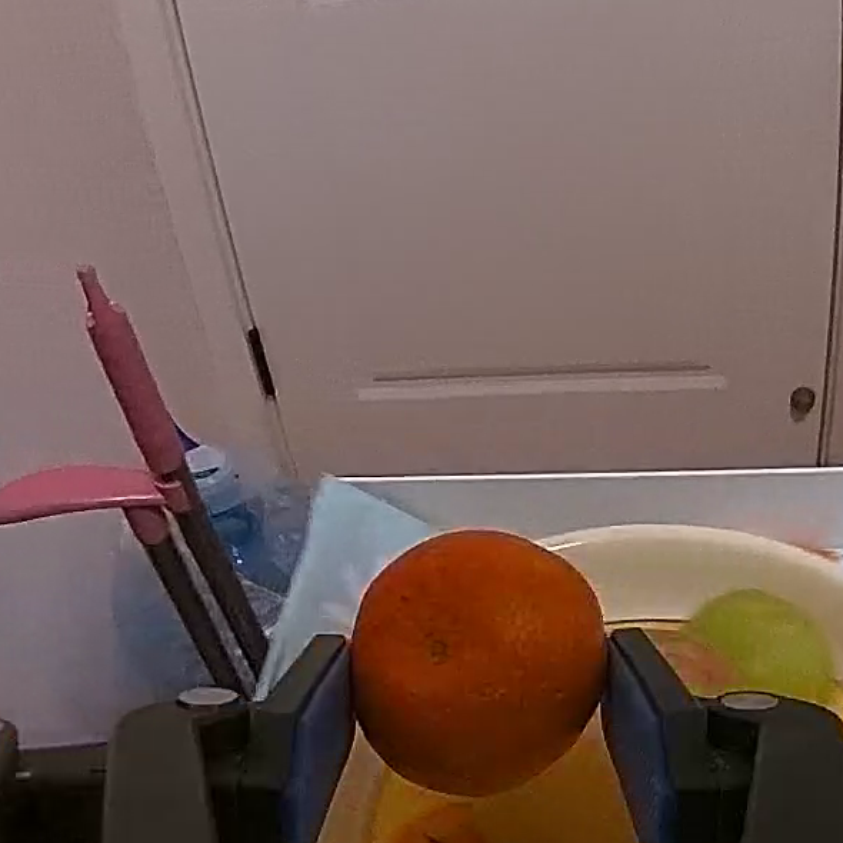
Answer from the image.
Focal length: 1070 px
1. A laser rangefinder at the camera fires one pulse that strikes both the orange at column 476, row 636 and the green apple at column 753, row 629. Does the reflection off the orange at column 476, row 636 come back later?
no
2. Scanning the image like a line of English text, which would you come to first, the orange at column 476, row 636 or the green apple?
the orange
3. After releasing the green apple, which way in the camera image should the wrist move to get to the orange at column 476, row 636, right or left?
left
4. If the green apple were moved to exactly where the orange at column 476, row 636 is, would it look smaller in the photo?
no
